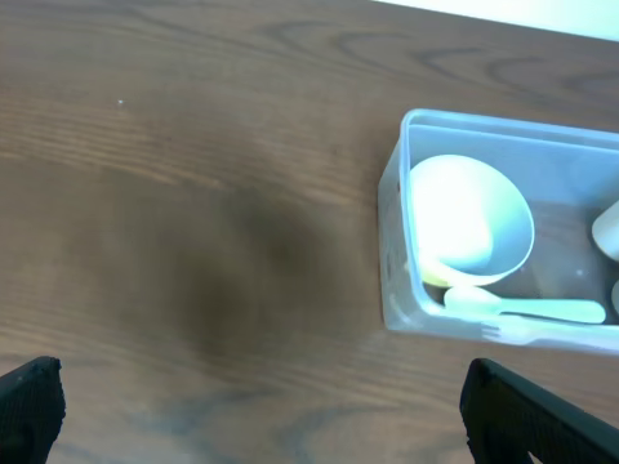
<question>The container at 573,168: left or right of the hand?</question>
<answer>right</answer>
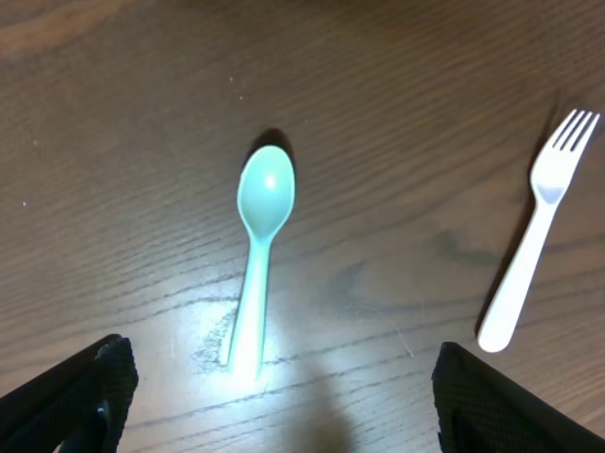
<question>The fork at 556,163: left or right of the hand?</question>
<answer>right</answer>
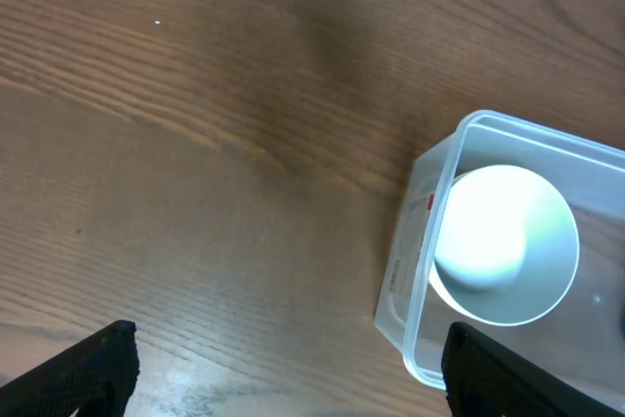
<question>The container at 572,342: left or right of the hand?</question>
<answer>right</answer>
